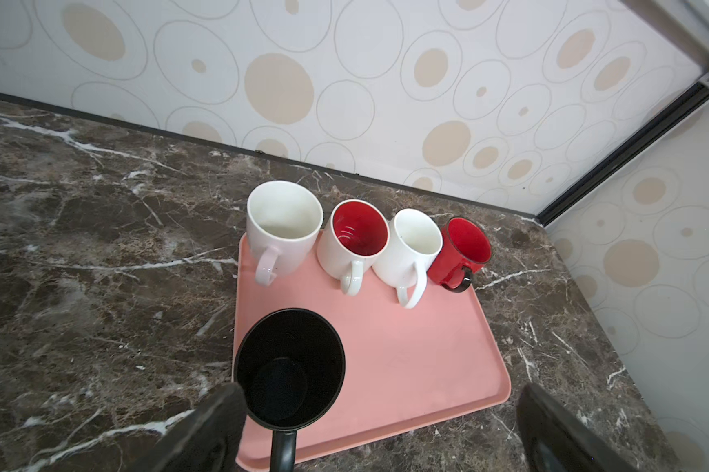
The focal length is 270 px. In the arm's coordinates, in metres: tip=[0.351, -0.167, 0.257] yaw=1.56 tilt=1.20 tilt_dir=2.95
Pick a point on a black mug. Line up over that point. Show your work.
Black mug: pixel (289, 363)
Going straight down, the gripper lands at: (293, 450)
Error right in the picture ~ -0.005 m
Error up in the picture ~ 0.081 m
Picture right, in the arm's axes = (cos(yaw), sin(yaw)) = (cos(1.56), sin(1.56)) = (0.011, 1.000)
Picture up, in the arm's axes = (-sin(yaw), cos(yaw)) = (-1.000, 0.011)
Move = error right * picture right + error up * picture up = -0.005 * (0.011, 1.000) + 0.081 * (-1.000, 0.011) = (-0.081, -0.004) m
New position = tip + move = (0.351, -0.167) + (-0.081, -0.004) = (0.270, -0.171) m
Length of the move = sqrt((-0.081)**2 + (-0.004)**2) = 0.081 m
Already lined up (within 0.02 m)? 0.081 >= 0.02, so no
